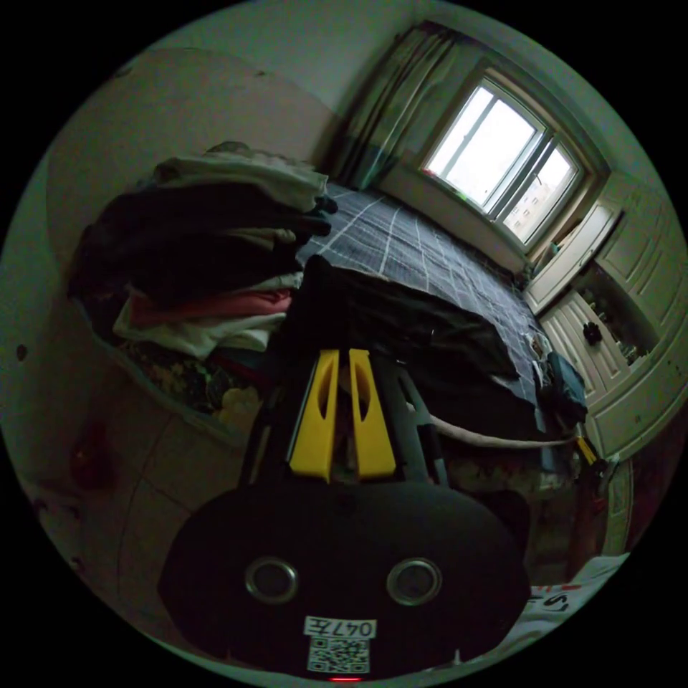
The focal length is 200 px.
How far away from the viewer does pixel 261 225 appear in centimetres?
31.6

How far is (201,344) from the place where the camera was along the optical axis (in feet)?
1.057

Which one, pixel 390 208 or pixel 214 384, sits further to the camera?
pixel 390 208

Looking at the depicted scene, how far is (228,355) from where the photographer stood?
0.366m

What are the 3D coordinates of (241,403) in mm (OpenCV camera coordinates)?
(-210, 103, 353)

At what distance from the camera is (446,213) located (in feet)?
7.048

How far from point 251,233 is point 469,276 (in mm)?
1821

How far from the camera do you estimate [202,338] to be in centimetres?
32.5

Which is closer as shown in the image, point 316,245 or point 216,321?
point 216,321

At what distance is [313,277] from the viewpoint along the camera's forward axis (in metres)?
0.524

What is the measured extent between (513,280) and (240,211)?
11.415 ft

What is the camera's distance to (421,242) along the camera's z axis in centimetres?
144.2

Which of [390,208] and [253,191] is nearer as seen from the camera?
[253,191]

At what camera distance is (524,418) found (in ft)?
2.418

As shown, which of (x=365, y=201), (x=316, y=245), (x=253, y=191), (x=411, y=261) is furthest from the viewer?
(x=365, y=201)

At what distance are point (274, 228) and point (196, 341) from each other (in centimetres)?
26.4

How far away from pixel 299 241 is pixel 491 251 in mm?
3206

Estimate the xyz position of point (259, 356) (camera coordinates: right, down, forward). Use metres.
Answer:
(-0.184, 0.012, 0.390)

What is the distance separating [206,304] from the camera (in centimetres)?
32.6

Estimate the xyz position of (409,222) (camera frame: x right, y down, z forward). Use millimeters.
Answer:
(603, -1276, 1724)

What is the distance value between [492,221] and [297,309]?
318.1 centimetres

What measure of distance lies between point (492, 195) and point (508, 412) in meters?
3.089

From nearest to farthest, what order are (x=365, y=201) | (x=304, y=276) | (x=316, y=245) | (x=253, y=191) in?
(x=253, y=191) → (x=304, y=276) → (x=316, y=245) → (x=365, y=201)
